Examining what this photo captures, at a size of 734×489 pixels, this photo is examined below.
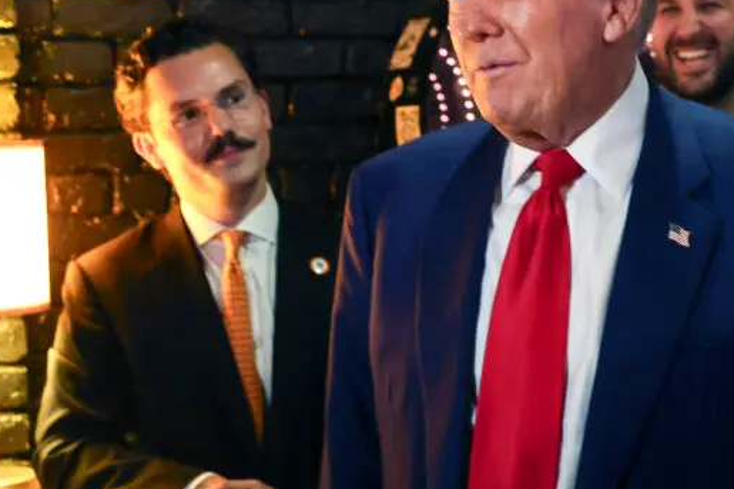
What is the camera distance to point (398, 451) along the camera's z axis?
76.0 inches

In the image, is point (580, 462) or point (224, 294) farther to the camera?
point (224, 294)

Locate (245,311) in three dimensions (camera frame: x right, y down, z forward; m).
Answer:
(-0.25, 0.14, 2.84)

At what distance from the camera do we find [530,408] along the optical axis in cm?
175

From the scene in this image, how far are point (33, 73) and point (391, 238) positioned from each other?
1650 millimetres

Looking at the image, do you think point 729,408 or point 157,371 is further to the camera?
point 157,371

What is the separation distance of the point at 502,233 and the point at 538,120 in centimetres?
18

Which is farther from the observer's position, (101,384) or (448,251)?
(101,384)

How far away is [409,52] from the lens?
371 cm

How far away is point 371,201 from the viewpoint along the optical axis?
6.88ft

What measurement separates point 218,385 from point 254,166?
0.46 m

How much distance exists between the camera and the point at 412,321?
1.92m

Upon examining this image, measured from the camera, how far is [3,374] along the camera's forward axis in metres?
3.28

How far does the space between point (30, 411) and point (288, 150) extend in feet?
3.17

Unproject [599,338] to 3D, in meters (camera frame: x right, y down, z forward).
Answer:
(0.30, 0.12, 1.76)

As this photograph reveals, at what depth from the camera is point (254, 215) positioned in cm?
288

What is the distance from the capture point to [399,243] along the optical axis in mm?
1983

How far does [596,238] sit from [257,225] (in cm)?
118

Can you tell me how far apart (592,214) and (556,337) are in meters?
0.18

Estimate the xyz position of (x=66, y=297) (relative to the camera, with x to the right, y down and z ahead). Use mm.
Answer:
(-631, 111, 2878)

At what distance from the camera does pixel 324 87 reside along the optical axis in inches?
147
